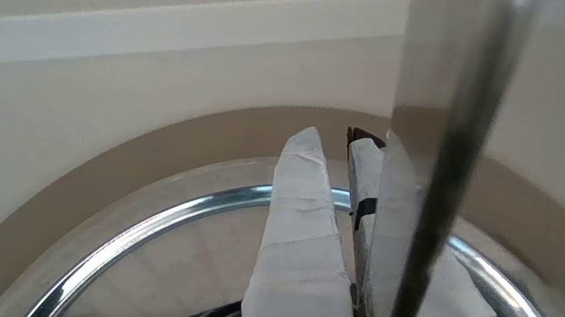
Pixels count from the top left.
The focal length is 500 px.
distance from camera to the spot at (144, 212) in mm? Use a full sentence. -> The depth of the spot at (144, 212) is 200 mm.
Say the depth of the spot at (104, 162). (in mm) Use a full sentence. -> The spot at (104, 162) appears at a camera distance of 212 mm.
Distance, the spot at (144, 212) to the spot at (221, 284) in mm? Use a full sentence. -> The direct distance between the spot at (144, 212) and the spot at (221, 284) works out to 42 mm.
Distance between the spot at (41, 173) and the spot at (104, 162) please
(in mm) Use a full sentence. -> Taking depth into account, the spot at (41, 173) and the spot at (104, 162) are 31 mm apart.
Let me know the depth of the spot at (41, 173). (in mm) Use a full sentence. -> The camera's distance to the spot at (41, 173) comes out to 219 mm.
